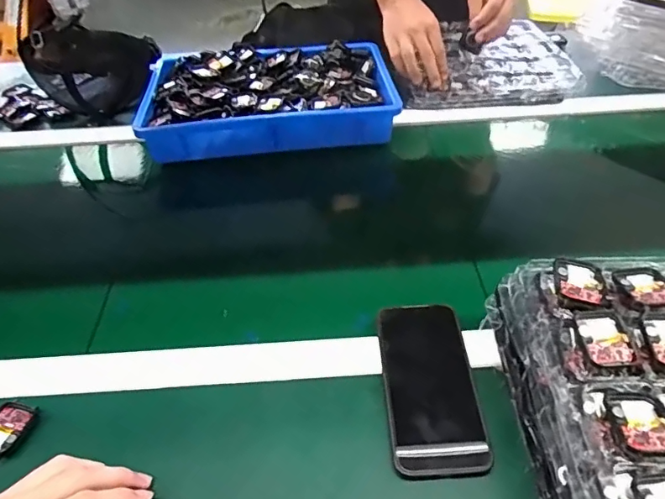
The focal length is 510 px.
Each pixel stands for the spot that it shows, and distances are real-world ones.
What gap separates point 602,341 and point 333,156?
3.102ft

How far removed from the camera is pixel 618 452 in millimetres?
312

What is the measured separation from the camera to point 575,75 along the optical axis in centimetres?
84.5

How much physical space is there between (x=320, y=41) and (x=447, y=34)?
0.844 ft

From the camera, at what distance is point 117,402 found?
0.454 metres

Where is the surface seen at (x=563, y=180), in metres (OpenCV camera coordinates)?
(0.800, -0.239, 1.756)

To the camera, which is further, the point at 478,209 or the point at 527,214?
the point at 527,214

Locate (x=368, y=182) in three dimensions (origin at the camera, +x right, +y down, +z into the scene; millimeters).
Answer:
(90, -168, 1277)

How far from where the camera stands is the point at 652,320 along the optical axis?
0.370m

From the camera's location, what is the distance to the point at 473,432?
16.68 inches

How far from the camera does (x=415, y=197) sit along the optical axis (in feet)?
4.247

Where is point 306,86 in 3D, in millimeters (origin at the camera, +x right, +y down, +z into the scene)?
(-40, -249, 773)

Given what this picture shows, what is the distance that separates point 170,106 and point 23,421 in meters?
0.444

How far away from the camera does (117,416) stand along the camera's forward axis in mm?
445

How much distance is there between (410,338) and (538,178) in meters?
1.513

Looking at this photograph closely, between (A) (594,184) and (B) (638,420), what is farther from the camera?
(A) (594,184)

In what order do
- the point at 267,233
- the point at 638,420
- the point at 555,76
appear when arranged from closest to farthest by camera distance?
the point at 638,420 → the point at 555,76 → the point at 267,233

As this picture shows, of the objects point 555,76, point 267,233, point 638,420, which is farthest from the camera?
point 267,233

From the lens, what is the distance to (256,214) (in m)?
1.551

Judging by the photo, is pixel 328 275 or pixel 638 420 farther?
pixel 328 275

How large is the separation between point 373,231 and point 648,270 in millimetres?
984

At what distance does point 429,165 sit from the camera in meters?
1.228

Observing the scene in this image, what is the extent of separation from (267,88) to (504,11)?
1.233ft
